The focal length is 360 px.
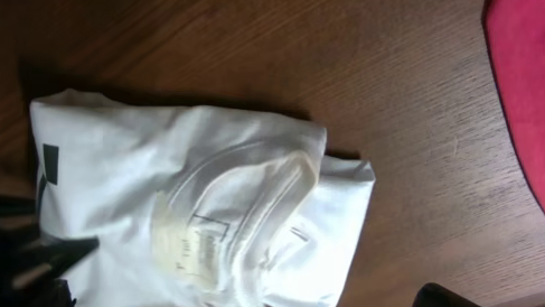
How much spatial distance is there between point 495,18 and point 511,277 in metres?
0.19

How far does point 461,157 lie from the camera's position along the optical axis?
0.816 feet

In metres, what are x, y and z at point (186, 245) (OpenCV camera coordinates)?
(-0.057, 0.061, 0.234)

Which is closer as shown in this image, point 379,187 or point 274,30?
point 274,30

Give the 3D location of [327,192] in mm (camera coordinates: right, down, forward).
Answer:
(35, 25, 240)

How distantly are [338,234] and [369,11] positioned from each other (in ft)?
0.46

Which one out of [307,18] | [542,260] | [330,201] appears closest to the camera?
[307,18]

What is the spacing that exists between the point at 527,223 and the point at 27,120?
36.8 cm

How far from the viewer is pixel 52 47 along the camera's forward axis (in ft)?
0.77

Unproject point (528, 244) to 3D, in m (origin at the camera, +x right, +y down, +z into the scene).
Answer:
(0.183, 0.066, 0.271)

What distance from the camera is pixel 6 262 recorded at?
0.20m

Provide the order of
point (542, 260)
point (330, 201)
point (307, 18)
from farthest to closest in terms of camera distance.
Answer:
1. point (542, 260)
2. point (330, 201)
3. point (307, 18)

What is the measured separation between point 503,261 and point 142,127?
276mm

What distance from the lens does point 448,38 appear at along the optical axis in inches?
8.71

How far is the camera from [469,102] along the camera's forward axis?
0.23m

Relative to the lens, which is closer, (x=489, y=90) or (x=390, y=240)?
(x=489, y=90)

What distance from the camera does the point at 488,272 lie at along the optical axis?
283mm

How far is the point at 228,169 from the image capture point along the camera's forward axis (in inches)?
8.79

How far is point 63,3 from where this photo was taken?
22.5 cm

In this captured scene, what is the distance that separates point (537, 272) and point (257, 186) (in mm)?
223

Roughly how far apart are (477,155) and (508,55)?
6.3 cm

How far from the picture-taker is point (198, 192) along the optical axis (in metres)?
0.23
